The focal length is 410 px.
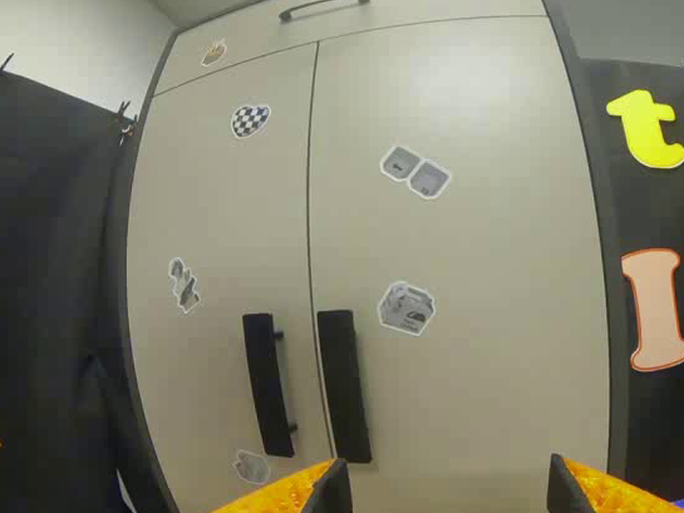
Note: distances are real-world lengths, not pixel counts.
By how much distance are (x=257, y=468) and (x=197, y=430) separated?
0.084 m

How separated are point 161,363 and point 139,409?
0.090 metres

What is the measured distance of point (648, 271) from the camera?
0.665 metres

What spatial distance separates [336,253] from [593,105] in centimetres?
27.5

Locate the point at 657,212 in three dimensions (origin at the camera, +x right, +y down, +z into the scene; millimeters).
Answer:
(671, -132, 680)

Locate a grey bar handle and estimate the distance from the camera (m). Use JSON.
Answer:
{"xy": [324, 3], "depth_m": 0.432}

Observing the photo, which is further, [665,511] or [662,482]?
[662,482]

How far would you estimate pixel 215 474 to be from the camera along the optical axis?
37.6 centimetres

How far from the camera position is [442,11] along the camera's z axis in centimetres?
36.4

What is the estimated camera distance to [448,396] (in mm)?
298

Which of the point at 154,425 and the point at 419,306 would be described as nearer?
the point at 419,306

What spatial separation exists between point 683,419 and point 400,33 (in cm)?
96.6

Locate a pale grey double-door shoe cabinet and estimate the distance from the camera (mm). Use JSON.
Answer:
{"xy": [449, 400], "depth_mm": 297}

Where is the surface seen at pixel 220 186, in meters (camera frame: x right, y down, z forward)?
(-0.133, -0.085, 0.415)

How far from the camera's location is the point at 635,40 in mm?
804

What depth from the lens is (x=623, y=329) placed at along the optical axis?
253mm

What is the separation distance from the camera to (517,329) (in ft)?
0.939

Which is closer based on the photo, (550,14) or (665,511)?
(665,511)

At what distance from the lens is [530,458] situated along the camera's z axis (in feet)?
0.868
